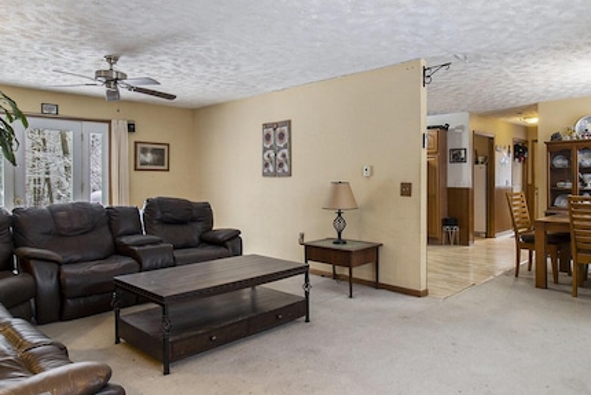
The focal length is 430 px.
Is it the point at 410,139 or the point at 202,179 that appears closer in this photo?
the point at 410,139

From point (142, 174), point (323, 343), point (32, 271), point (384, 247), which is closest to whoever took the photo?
point (323, 343)

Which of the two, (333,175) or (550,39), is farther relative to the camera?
(333,175)

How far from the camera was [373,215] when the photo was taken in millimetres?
4706

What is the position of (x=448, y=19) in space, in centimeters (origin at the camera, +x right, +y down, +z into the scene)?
(115, -132, 314)

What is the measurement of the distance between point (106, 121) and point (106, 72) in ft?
9.31

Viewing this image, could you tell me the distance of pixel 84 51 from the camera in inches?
168

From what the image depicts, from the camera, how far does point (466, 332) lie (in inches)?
127

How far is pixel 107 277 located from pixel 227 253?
1.31m

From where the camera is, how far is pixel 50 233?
435 cm

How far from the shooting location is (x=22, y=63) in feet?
15.6

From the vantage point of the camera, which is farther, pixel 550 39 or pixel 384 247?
pixel 384 247

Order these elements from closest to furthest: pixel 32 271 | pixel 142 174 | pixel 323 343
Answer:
pixel 323 343, pixel 32 271, pixel 142 174

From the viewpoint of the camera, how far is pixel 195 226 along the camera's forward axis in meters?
5.33

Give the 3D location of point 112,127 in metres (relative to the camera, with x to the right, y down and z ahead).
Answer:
(-2.64, -1.02, 6.66)

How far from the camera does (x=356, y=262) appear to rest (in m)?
4.31

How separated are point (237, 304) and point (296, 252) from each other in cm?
228

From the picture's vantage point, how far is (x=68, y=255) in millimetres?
4322

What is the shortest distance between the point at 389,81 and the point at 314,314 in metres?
2.46

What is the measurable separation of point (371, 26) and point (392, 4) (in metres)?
0.42

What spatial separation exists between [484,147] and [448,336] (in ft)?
19.0

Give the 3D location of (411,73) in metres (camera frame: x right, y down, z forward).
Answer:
(1.17, -1.23, 4.24)

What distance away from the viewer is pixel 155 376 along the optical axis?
272 cm
